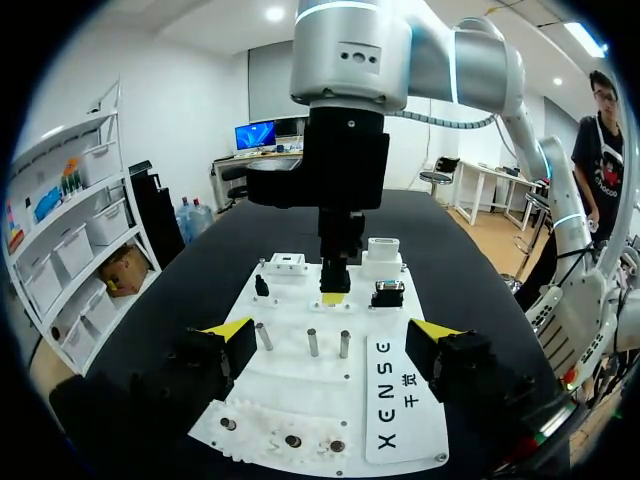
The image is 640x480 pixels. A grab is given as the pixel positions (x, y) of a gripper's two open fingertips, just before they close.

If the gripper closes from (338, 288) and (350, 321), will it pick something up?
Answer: No

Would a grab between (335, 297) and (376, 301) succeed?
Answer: No

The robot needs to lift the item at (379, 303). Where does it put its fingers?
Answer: [[355, 299], [418, 304]]

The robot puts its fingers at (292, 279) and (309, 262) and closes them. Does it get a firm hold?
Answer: Yes

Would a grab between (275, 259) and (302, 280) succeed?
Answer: Yes

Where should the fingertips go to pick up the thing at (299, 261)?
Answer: [[266, 268], [312, 268]]

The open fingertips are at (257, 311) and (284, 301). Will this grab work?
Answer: No

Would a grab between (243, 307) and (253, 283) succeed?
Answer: No

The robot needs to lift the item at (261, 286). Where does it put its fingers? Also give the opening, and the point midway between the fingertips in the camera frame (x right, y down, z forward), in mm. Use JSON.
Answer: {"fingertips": [[247, 304], [279, 285]], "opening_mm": 55, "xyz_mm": [-88, 67, 266]}

